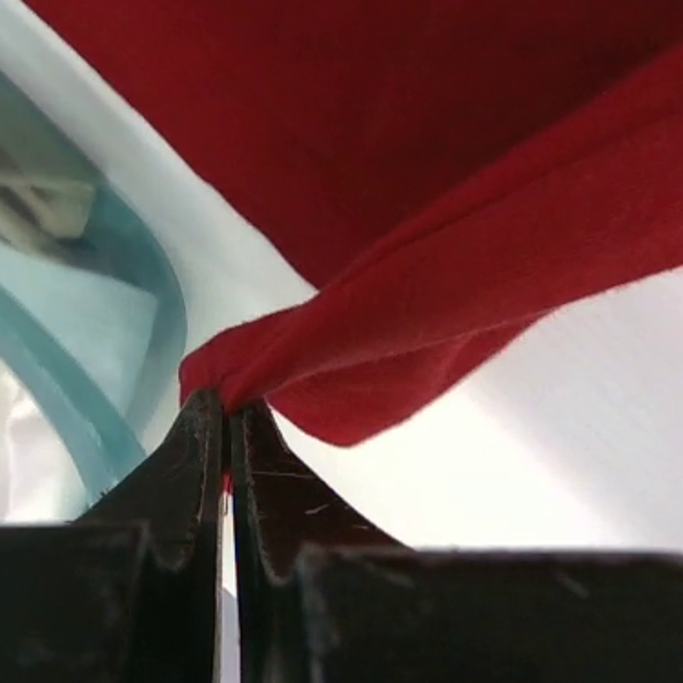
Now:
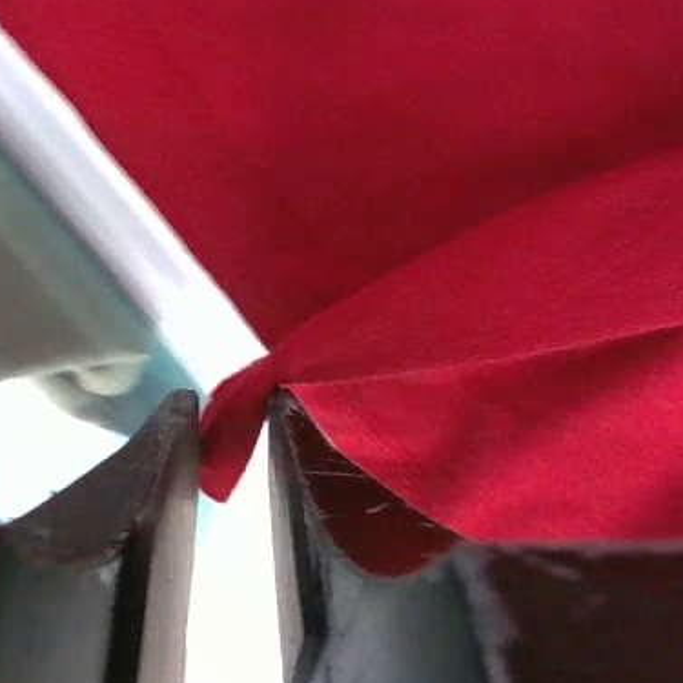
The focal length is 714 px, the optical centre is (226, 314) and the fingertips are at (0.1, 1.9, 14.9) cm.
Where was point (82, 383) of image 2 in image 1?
[38, 219]
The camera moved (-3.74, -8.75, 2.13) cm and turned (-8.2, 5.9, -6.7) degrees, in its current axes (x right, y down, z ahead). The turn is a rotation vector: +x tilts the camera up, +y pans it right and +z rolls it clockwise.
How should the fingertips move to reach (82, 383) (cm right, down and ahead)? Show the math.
Match in image 1: (38, 219)
Lens distortion: small
Without the rotation = (38, 219) rotated by (8.2, -5.9, 6.7) degrees = (-31, 80)
Shift in y = 80 - 383 = -303 px
Pixels from centre = 80 - 314 = -234 px
Depth = (focal length * move down - pixels from centre * move ahead) / shift = (714 * (-8.75) - (-234) * 2.13) / (-303) = (-6247.5 - (-498.42)) / (-303) = -5749.08 / (-303) = 19.0 cm
Right of the camera = (x - centre x) * depth / focal length = (82 - 226) * 19.0 / 714 = -3.8 cm
Down from the camera = (y - centre y) * depth / focal length = (383 - 314) * 19.0 / 714 = 1.8 cm
Offset = (right, down, depth) - fingertips = (-3.8, 1.8, 19.0) - (0.1, 1.9, 14.9) = (-3.9, -0.1, 4.1) cm
Would closing now pinch that exact spot? no
